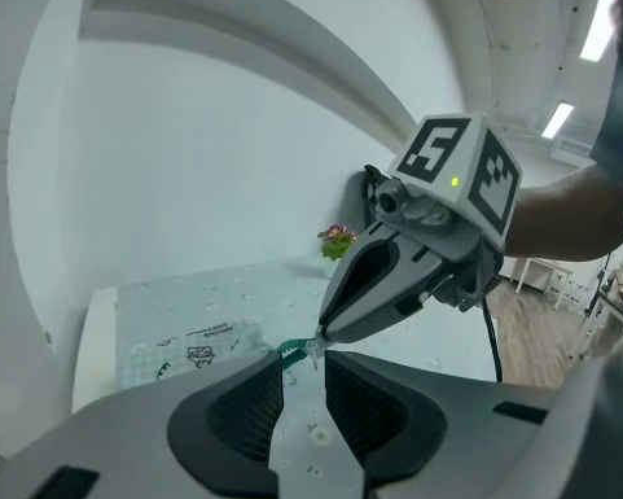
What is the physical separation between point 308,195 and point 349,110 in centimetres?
44.7

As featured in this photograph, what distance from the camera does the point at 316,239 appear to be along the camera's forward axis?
841mm

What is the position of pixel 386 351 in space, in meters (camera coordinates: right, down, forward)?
(0.128, 0.173, 0.297)

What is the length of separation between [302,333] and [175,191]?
0.439 metres

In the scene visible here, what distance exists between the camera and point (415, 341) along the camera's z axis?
32.7 cm

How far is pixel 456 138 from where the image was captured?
100mm

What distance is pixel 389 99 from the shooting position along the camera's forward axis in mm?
756

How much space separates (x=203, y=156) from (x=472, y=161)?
1.765ft

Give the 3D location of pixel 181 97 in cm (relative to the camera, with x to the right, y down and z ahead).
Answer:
(-30.6, -36.6, 34.6)

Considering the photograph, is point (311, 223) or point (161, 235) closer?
point (161, 235)

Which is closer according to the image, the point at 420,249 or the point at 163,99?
the point at 420,249

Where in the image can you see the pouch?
[184, 342]

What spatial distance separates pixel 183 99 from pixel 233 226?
1.198 feet

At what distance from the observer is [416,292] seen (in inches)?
4.61

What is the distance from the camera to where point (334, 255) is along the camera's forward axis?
51.0cm

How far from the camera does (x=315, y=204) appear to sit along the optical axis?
0.778m

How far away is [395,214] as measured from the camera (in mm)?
149

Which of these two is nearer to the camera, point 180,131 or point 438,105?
point 180,131
